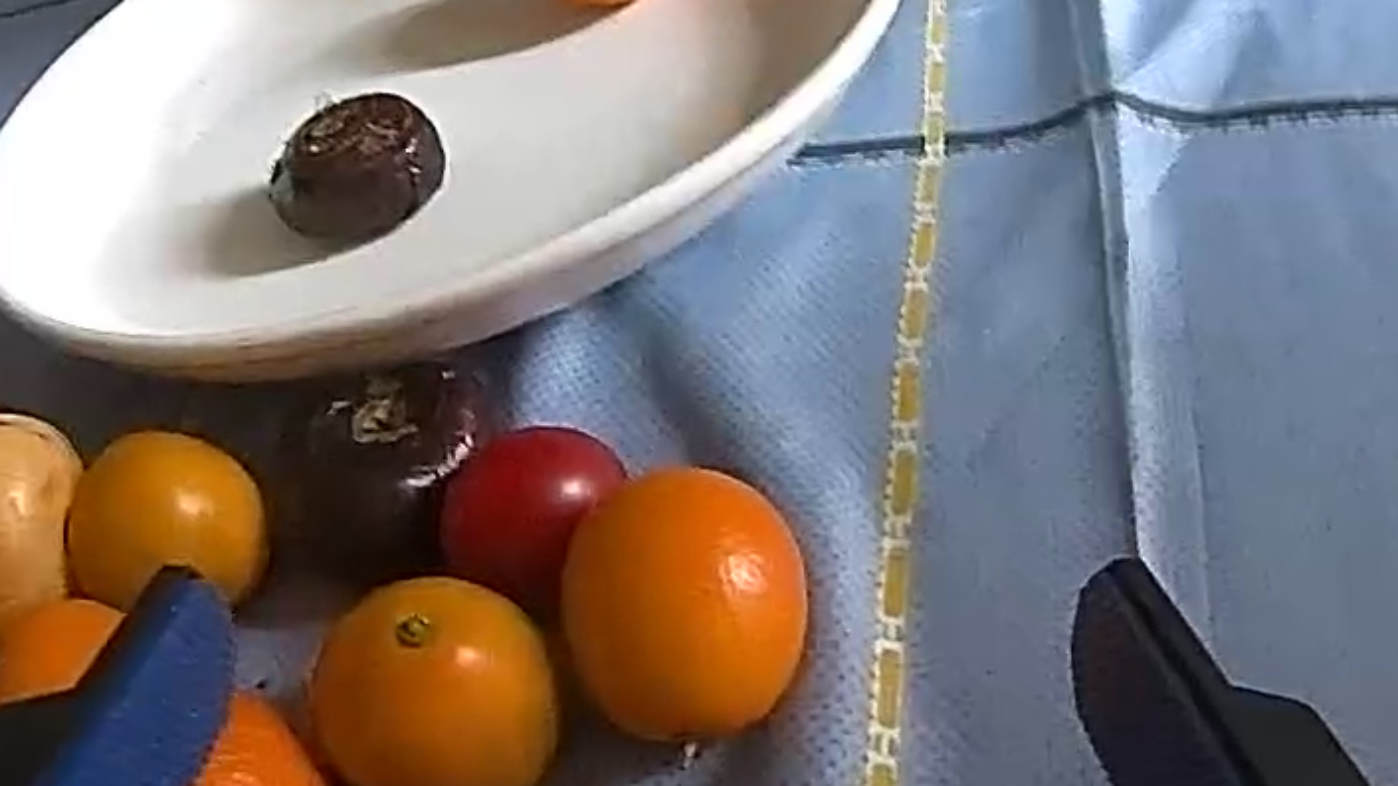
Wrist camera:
**Counting pixel columns from the left edge, does the blue checked cloth at (1339, 290) come before the middle column?**
no

**If the camera had to face the white oval plate at (179, 131) squarely, which way would it rotate, left or right?**
left

